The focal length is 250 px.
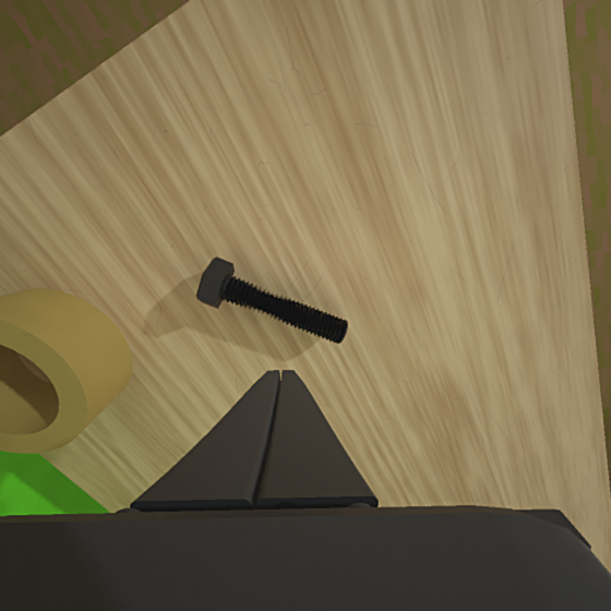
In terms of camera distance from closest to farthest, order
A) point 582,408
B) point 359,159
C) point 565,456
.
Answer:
point 359,159
point 582,408
point 565,456

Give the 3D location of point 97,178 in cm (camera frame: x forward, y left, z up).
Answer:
(16.3, 13.7, 8.4)

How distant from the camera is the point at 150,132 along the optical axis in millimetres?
155

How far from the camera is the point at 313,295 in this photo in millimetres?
193

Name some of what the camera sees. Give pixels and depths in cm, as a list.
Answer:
- bolt [280, 308]: 17.4 cm

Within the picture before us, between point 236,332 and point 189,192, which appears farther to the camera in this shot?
point 236,332

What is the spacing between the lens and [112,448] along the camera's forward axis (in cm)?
24.5

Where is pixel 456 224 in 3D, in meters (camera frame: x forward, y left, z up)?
(0.177, -0.108, 0.058)

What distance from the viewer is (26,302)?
0.165 metres

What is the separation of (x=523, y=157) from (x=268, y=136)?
0.549 feet

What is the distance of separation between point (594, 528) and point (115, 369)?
561mm

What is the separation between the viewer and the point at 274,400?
75mm

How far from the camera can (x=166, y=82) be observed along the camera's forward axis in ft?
0.480

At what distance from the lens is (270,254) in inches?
7.17

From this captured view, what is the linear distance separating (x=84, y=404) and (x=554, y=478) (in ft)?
1.483

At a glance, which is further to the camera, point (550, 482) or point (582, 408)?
point (550, 482)

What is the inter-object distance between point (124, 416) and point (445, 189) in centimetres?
32.8

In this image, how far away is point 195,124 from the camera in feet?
0.505
